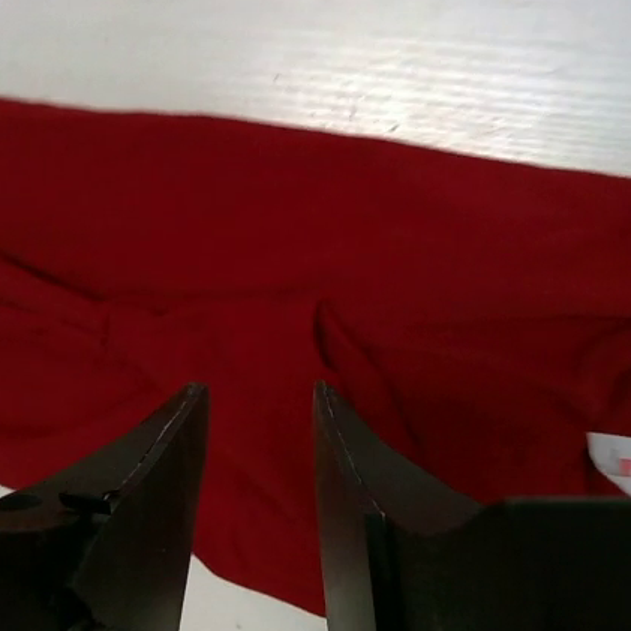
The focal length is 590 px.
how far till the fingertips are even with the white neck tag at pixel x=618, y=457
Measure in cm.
2.8 cm
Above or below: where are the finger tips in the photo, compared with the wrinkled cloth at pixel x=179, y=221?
Below
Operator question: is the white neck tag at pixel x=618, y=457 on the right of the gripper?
Yes
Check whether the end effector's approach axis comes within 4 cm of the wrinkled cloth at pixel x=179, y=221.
No
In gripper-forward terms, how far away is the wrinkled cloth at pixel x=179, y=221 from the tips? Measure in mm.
130 mm
